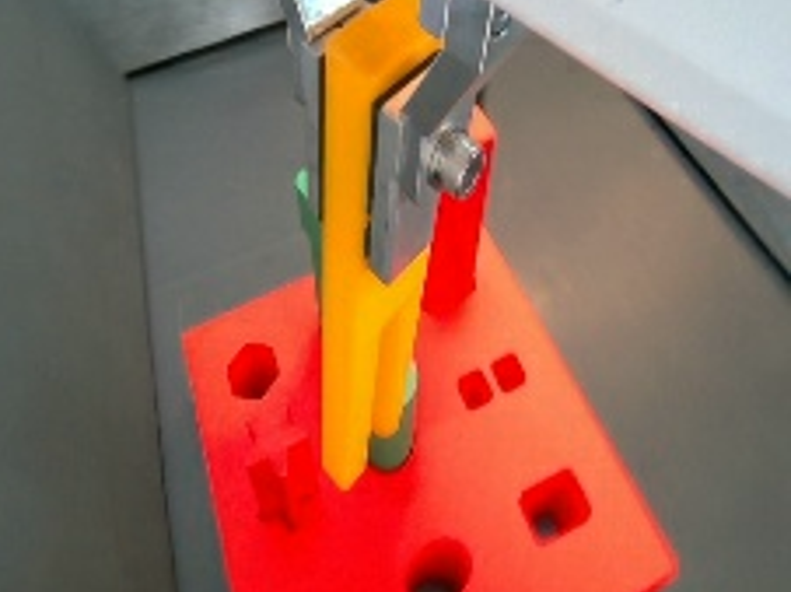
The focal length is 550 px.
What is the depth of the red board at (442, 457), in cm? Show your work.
True size ≈ 22.8 cm
Edges: (229, 578), (573, 384)
Size in pixels = √((573 − 229)² + (578 − 384)²) = 395 px
Depth = focal length × true size ÷ size in pixels = 550 × 22.8 ÷ 395 = 31.7 cm
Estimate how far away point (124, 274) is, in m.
0.456
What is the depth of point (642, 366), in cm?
40.6
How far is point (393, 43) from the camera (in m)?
0.123
